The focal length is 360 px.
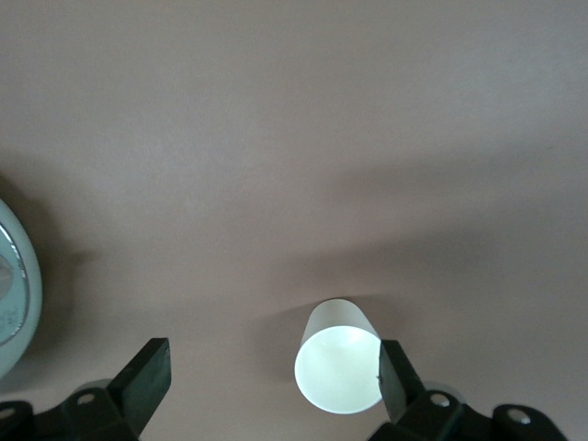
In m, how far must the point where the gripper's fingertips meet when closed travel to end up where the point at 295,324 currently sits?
0.202

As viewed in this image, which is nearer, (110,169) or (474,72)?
(474,72)

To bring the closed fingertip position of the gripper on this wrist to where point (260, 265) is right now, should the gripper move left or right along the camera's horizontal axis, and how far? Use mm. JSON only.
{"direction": "left", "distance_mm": 26}

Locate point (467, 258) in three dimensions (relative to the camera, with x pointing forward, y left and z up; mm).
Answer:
(346, -166, -33)

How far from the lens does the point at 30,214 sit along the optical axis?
1.154ft

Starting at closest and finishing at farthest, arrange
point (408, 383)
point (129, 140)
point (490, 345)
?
point (408, 383) < point (129, 140) < point (490, 345)

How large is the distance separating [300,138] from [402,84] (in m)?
0.104

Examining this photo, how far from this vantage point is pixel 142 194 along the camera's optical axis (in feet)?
1.132

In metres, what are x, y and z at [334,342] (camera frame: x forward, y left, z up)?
(0.361, -0.038, -0.120)

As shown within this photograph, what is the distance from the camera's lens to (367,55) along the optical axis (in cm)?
31.8

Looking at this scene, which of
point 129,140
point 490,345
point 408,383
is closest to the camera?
point 408,383

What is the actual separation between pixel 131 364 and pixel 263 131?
24.8cm

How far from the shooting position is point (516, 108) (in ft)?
1.054

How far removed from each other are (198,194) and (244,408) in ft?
0.765

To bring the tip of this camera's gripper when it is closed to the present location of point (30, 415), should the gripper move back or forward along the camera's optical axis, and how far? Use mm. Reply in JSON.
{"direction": "back", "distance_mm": 64}

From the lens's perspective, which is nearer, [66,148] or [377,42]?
[377,42]

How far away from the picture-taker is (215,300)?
36.1cm

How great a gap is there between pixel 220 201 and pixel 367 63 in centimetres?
18.6

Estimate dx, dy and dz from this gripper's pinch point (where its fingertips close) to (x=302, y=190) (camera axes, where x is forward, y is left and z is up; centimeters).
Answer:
(17.5, -1.6, 9.4)

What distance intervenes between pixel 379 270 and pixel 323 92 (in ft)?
0.582

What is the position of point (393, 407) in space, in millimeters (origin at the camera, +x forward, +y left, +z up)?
(127, -35, -66)

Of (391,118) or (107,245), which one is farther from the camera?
(107,245)

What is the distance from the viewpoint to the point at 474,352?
36.1 centimetres

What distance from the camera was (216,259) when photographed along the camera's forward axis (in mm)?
354

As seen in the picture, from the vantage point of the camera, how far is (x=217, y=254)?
0.353m

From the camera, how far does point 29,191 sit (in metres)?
0.348

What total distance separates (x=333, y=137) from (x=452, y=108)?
11.1cm
